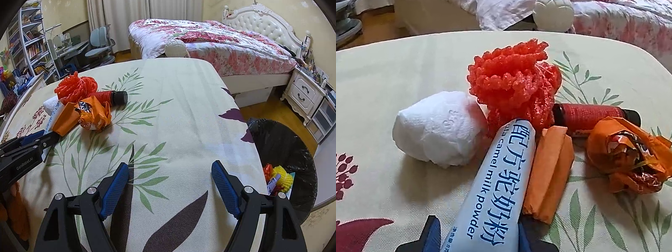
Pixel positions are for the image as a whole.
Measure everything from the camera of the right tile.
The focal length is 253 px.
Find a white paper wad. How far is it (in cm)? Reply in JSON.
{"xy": [436, 134], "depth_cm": 12.3}
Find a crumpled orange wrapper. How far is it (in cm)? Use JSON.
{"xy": [632, 154], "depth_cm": 11.5}
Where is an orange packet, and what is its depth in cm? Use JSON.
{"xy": [551, 173], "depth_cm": 12.2}
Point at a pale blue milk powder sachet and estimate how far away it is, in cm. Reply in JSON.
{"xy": [491, 211], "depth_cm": 11.0}
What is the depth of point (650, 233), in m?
0.12
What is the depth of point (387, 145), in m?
0.16
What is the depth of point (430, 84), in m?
0.21
